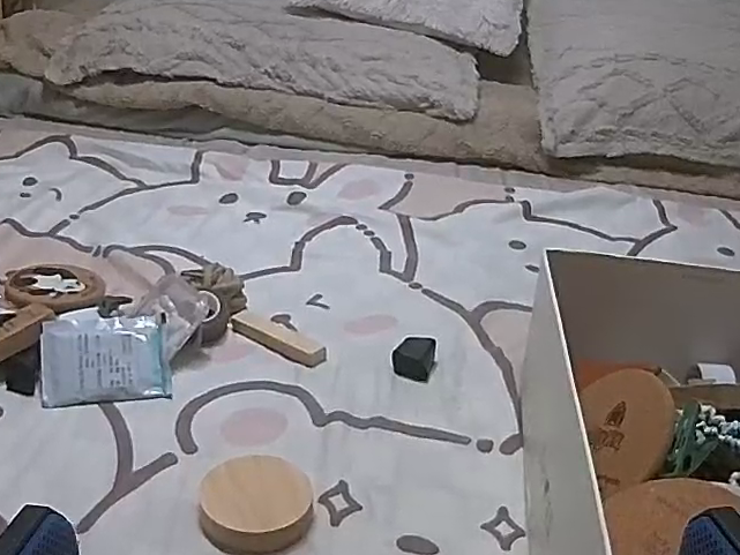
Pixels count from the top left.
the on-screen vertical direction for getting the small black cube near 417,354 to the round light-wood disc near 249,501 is down
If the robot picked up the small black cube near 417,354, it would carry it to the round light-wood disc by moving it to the left in the frame.
